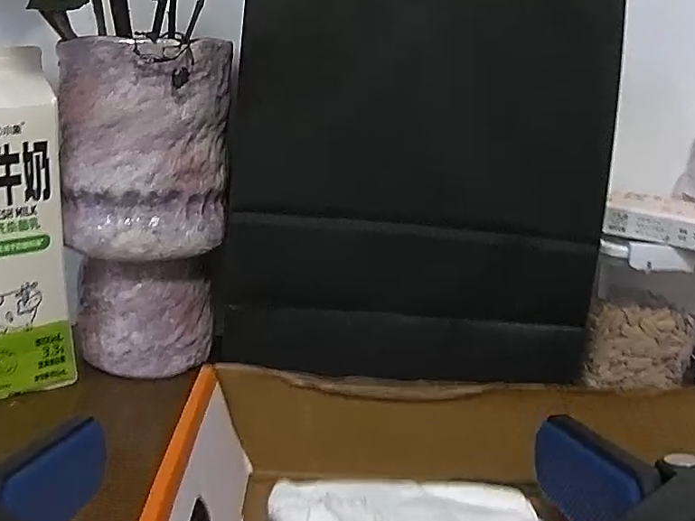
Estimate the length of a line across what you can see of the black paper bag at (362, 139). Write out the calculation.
True size ~ 25.2 cm
Edges: (229, 123), (609, 170)
Size in pixels = sqrt((609 - 229)**2 + (170 - 123)**2) = 383 px
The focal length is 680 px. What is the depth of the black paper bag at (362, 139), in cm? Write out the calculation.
Distance = focal length * true size / size in pixels = 680 * 25.2 / 383 = 44.7 cm
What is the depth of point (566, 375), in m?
0.46
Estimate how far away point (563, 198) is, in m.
0.43
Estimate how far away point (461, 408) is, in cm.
34.5
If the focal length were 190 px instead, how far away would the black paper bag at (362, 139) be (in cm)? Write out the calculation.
Distance = focal length * true size / size in pixels = 190 * 25.2 / 383 = 12.5 cm
